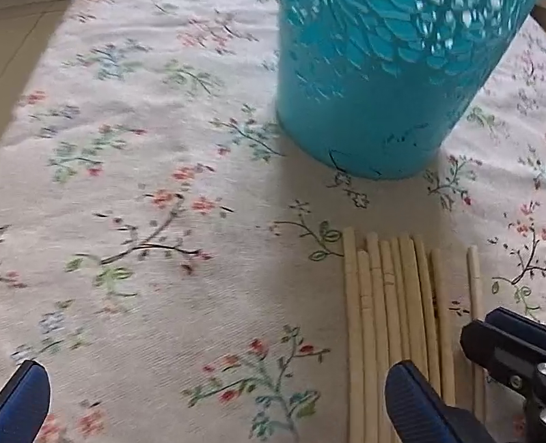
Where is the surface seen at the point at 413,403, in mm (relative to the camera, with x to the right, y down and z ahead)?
(37, 45, 95)

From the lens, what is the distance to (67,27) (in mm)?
262

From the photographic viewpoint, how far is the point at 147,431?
13.5 cm

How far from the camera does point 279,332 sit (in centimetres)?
16.5

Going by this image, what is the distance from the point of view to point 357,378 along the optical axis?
158mm

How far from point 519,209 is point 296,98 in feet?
0.488

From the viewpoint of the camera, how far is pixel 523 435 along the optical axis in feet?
0.491

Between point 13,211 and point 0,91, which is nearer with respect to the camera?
point 13,211

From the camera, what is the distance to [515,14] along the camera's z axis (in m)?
0.132

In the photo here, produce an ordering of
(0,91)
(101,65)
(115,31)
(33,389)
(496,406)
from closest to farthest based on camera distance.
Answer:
(33,389) → (496,406) → (101,65) → (115,31) → (0,91)

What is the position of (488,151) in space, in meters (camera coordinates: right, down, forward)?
(0.142, -0.047, 0.249)

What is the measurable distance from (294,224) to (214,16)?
186 millimetres

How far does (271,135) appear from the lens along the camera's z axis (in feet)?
0.746

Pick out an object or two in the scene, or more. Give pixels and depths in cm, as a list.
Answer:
- turquoise basket (396, 9): 13.4 cm
- floral tablecloth (150, 186): 19.7 cm

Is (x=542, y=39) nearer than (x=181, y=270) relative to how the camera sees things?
No

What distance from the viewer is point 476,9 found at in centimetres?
12.5

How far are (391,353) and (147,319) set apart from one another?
0.102 metres

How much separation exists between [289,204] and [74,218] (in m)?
0.102
